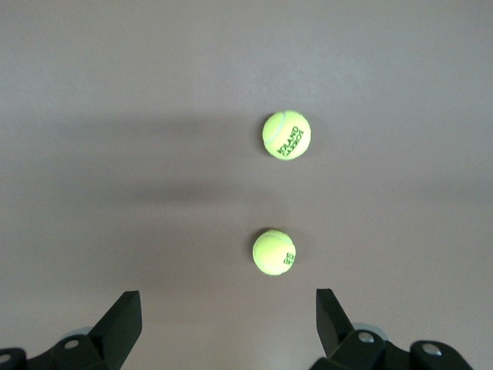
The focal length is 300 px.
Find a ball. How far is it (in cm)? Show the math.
Location: (286, 134)
Edges: (286, 111), (286, 159)
Size in pixels = 159 - 111 = 48 px
True size: about 6.6 cm
Depth = focal length * true size / size in pixels = 300 * 6.6 / 48 = 41.2 cm
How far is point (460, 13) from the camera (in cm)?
41.8
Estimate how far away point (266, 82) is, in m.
0.438
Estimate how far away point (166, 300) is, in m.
0.532
